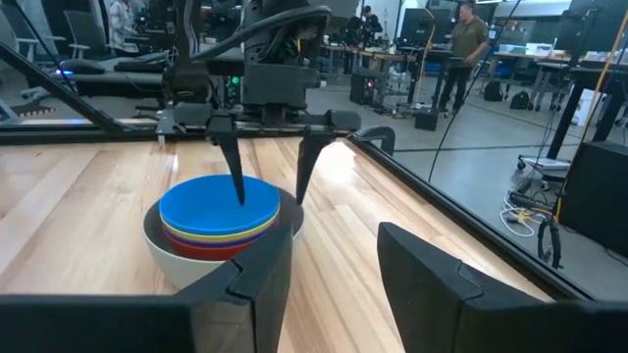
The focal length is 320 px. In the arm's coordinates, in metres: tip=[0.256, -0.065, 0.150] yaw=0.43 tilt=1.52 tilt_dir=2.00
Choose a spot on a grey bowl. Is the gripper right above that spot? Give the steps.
Grey bowl: pixel (173, 257)
Where the gripper would land: below the image
Gap right in the image ≈ -0.116 m
Gap up in the image ≈ 0.120 m
Image right, in the arm's axes = (cos(yaw), sin(yaw)) = (cos(0.43), sin(0.43)) = (0.909, 0.417)
Image up, in the arm's axes = (-sin(yaw), cos(yaw)) = (-0.417, 0.909)
Move = gap right * image right + gap up * image up = -0.116 * (0.909, 0.417) + 0.120 * (-0.417, 0.909) = (-0.155, 0.061) m
New position = tip + move = (0.256, -0.065) + (-0.155, 0.061) = (0.101, -0.004) m
Length of the move = sqrt((-0.155)^2 + 0.061^2) = 0.167 m
Lined up (within 0.02 m)? 0.167 >= 0.02, so no
